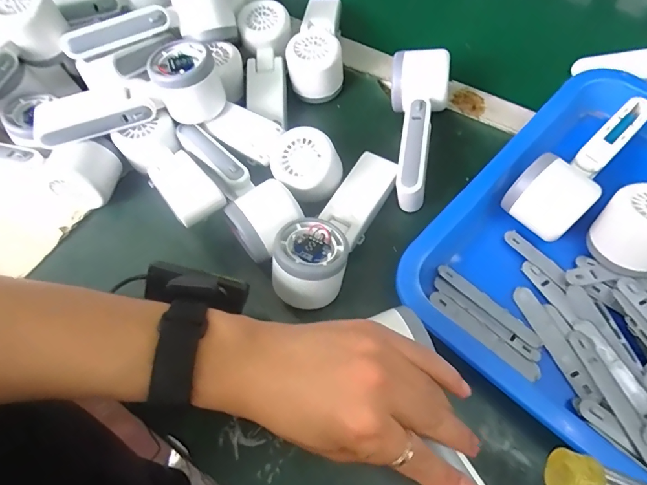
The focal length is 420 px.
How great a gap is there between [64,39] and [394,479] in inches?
19.13

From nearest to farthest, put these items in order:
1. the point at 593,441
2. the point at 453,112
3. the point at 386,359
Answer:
1. the point at 386,359
2. the point at 593,441
3. the point at 453,112

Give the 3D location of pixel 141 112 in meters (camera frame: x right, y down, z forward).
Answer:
(-0.166, -0.119, 0.379)

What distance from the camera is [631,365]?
29.6cm

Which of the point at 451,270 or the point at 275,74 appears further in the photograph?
the point at 275,74

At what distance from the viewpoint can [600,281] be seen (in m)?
0.33

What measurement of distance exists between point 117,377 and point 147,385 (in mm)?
17

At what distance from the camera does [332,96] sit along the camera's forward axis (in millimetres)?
467

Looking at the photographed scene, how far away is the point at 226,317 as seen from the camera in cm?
26.4

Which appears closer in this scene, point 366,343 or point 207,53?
point 366,343

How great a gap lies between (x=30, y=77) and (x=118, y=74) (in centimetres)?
13.8

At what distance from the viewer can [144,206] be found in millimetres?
421

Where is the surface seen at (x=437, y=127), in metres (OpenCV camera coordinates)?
(0.117, -0.118, 0.424)

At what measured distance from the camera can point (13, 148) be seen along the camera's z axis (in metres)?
0.41

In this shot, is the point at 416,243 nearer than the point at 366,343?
No

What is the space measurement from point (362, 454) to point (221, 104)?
33.1 cm

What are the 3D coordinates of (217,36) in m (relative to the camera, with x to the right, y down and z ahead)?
(-0.110, -0.213, 0.429)

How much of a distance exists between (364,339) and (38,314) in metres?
0.18

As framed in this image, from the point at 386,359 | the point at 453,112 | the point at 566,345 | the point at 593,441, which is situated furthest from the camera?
the point at 453,112

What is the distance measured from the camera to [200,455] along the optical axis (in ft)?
1.00

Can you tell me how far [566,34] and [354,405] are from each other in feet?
3.01

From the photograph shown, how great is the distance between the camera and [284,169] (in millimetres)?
356

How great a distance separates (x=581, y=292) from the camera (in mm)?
329
